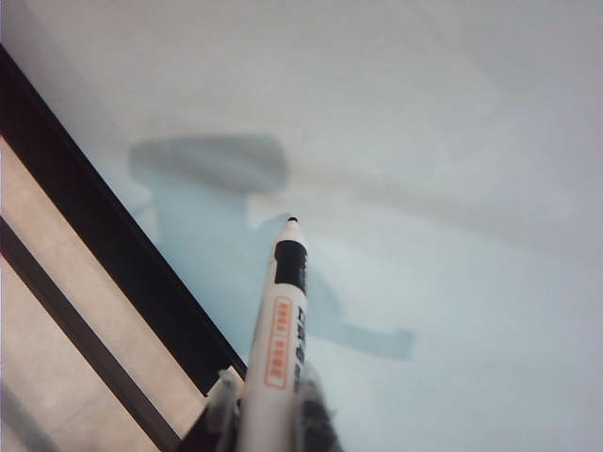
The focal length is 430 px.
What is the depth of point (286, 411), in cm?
9.9
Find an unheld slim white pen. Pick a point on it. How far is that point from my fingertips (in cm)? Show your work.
Where the fingertips would meet: at (266, 391), depth ≈ 9.6 cm
Unheld slim white pen: at (275, 366), depth ≈ 10.9 cm
Ahead = object depth - fingertip depth = 10.9 - 9.6 = 1.3 cm
Right of the fingertips ≈ 0.1 cm
Down from the fingertips ≈ -0.1 cm
Distance = √(ahead² + right² + down²) = √(1.3² + 0.1² + (-0.1)²) = 1.3 cm
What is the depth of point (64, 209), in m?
0.295
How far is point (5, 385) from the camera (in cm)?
76.1
